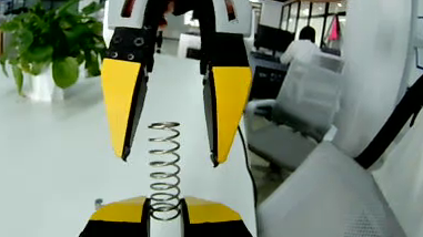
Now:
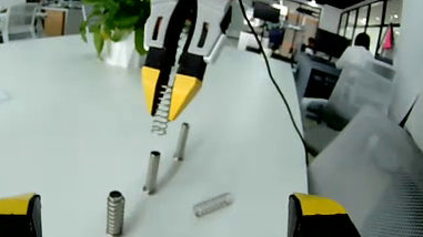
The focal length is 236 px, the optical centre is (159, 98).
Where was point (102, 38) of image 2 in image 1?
[21, 72]
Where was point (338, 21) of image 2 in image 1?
[279, 15]
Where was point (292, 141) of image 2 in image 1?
[237, 177]
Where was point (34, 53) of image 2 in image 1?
out of view
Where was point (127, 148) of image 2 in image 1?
[43, 225]
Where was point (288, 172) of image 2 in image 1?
hidden
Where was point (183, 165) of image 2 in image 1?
out of view
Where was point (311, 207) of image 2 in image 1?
on the gripper
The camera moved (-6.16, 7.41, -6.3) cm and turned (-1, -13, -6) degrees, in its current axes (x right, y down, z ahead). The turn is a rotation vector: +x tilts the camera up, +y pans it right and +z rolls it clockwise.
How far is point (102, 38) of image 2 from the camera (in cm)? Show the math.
Same point in image 1: (21, 72)
Lens distortion: too large to triangulate
Depth by eye: about 72.8 cm
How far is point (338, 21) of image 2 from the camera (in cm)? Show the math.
Same point in image 1: (279, 15)
Lens distortion: too large to triangulate
Depth by eye: about 473.1 cm
